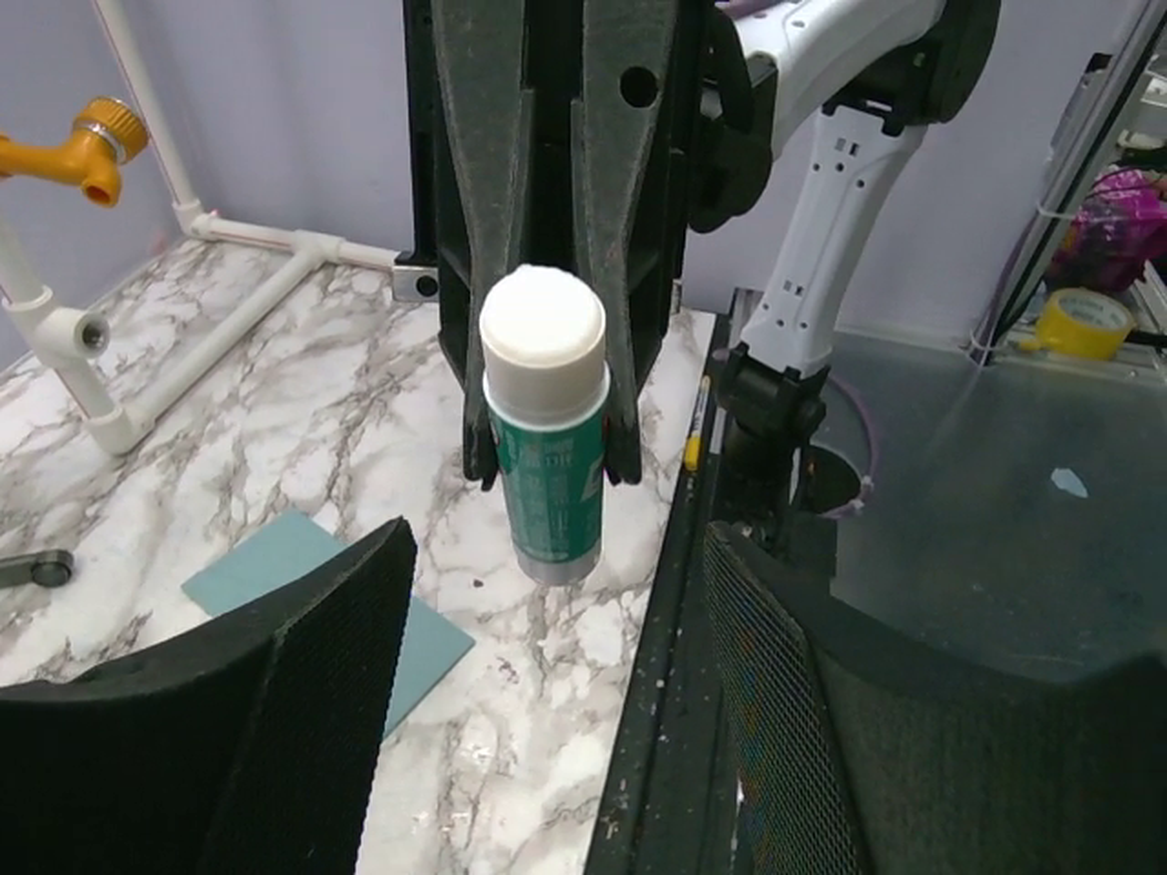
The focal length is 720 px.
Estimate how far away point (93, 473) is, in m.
0.65
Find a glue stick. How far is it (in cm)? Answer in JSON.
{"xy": [540, 323], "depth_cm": 9.7}
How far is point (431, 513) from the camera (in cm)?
64.3
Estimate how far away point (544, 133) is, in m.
0.17
